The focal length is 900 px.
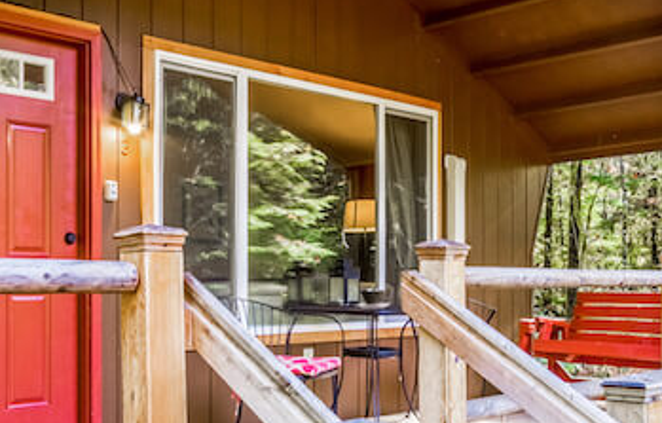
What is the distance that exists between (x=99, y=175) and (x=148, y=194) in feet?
0.92

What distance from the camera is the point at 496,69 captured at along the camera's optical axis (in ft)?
20.0

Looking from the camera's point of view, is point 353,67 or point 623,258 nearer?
point 353,67

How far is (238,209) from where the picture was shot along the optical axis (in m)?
4.61

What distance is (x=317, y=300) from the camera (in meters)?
4.99

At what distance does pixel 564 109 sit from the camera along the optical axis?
20.9 feet

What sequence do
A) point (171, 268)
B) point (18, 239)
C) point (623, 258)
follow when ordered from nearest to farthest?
point (171, 268) < point (18, 239) < point (623, 258)

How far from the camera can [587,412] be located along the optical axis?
8.29ft

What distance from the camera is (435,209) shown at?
19.0 ft

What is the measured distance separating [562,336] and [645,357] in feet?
2.51

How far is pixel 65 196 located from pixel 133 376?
2.06 m

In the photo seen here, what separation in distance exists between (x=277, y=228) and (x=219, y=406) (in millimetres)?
972

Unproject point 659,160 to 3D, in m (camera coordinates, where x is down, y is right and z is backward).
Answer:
(-0.54, 3.42, -9.50)

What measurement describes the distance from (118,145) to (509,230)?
132 inches

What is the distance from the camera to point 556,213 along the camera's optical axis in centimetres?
985

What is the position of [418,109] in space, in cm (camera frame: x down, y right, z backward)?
(-65, 55, -572)

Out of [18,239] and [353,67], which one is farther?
[353,67]

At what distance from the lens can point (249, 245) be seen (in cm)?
466

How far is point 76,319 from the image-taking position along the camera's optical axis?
389 centimetres

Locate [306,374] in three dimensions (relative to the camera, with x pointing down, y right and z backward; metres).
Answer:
(0.70, -0.11, -3.95)

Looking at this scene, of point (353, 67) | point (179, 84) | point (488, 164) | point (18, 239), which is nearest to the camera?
point (18, 239)

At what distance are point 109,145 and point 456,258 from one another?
191 centimetres

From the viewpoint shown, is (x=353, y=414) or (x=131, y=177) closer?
(x=131, y=177)
